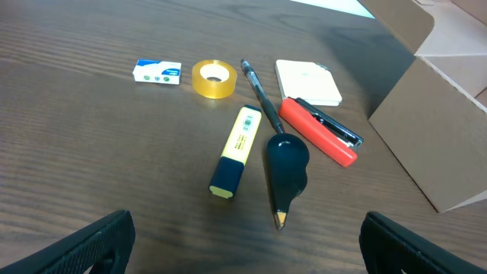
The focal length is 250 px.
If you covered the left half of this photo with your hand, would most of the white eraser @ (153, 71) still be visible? no
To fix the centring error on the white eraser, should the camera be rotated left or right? left
